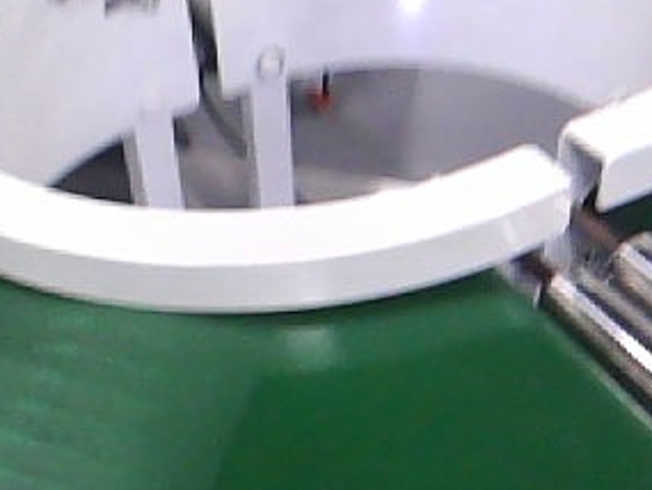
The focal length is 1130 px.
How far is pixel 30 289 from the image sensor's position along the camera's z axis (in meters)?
0.589

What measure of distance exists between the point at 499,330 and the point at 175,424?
163mm

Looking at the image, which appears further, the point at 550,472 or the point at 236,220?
the point at 236,220

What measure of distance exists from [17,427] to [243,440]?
0.108 meters

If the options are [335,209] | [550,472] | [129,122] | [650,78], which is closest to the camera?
[550,472]

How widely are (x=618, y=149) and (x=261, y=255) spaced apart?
0.193m

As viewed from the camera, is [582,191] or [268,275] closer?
[268,275]

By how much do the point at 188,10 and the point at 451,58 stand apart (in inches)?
9.74

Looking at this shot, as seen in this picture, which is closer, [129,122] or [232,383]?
[232,383]

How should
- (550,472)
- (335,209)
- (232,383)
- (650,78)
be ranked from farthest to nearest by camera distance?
(650,78), (335,209), (232,383), (550,472)

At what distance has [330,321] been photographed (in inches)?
22.08

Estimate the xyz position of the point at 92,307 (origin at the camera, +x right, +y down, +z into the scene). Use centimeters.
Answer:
(-12.0, 3.2, 57.4)

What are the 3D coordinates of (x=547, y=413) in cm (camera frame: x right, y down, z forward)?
(9.9, 7.6, 51.1)

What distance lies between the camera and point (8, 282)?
1.953ft

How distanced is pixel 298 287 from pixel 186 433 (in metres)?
0.095

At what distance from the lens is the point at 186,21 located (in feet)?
3.365

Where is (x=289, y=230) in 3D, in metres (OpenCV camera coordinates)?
(-0.018, -0.007, 0.559)

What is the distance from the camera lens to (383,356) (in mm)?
541

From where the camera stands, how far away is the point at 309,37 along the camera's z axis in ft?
3.585

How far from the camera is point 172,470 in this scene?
19.36 inches

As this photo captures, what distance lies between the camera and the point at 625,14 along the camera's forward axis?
3.090 feet

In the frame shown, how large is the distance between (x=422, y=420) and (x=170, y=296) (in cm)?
14.2

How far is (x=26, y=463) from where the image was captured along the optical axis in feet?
1.634
